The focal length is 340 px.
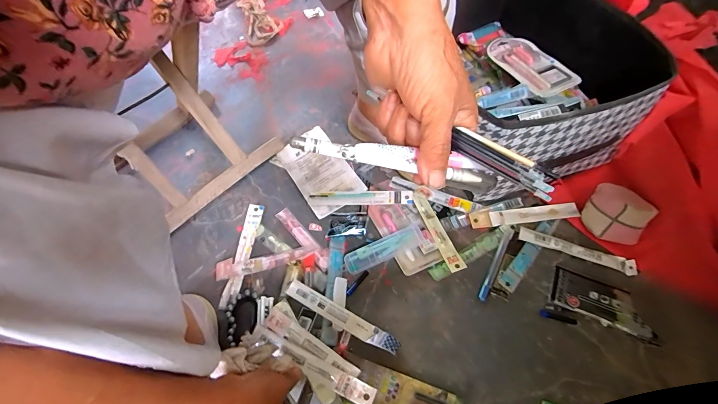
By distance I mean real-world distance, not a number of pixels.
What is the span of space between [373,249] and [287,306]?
0.150m

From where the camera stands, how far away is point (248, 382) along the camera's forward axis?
31.4cm

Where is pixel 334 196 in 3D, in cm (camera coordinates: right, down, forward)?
(-4.1, -1.0, 57.7)

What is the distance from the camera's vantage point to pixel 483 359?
0.448 meters

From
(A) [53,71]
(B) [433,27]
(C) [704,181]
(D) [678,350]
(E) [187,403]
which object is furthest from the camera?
(C) [704,181]

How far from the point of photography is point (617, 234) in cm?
52.1

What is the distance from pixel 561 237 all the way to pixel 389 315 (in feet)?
1.023

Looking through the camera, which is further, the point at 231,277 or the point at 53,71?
the point at 231,277

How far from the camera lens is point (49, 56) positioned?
0.417 ft

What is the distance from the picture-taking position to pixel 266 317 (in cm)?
46.3

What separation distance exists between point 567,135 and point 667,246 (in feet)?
0.819

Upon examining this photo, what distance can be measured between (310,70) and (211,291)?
1.749 feet

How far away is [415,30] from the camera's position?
20.1 cm

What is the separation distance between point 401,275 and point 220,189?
1.113 feet

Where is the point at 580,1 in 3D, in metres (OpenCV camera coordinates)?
(0.407, -0.368, 0.622)

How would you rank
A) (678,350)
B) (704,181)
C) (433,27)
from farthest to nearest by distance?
(704,181) > (678,350) > (433,27)

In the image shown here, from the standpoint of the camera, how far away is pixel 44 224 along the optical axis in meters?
0.159

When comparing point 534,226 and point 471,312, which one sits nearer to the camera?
point 471,312

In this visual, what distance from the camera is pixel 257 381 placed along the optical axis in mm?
320

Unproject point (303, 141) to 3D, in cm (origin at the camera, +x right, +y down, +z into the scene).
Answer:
(-3.5, -3.9, 21.4)

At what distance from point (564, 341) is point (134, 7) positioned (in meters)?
0.567

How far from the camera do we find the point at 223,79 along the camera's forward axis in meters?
0.774
